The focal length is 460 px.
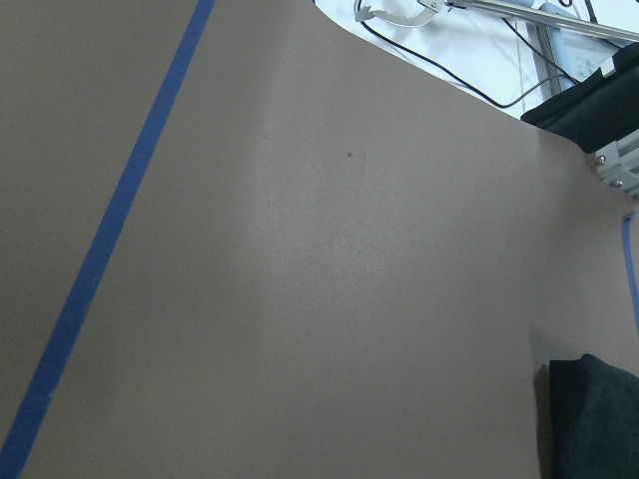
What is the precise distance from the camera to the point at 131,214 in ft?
0.78

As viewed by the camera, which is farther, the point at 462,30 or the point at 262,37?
the point at 462,30

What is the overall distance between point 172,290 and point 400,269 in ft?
0.46

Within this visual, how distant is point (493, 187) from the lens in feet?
1.20

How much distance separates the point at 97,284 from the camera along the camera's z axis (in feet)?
0.71

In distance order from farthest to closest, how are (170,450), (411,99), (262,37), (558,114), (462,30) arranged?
(462,30) → (558,114) → (411,99) → (262,37) → (170,450)

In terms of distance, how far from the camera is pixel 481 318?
30.9cm

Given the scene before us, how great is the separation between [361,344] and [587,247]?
240 mm

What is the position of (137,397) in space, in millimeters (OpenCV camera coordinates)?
(-81, 69, 207)

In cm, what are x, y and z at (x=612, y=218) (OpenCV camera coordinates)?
(26.5, -2.2, 42.0)

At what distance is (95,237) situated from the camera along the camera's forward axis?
226 mm

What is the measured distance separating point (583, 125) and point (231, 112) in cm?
34.1

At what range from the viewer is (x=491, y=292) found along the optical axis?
32.2 centimetres

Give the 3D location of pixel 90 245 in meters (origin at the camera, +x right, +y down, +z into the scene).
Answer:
(-0.110, 0.002, 0.223)

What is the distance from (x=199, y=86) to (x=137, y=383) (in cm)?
17.7

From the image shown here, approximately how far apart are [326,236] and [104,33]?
0.581 feet

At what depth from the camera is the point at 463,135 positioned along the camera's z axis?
14.81 inches

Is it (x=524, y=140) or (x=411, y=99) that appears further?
(x=524, y=140)

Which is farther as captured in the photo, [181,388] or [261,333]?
[261,333]

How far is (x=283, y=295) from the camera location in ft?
0.84

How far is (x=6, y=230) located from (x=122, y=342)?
73 mm

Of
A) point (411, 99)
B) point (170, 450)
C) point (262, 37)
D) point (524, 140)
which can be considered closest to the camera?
point (170, 450)

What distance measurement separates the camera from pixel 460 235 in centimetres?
33.1
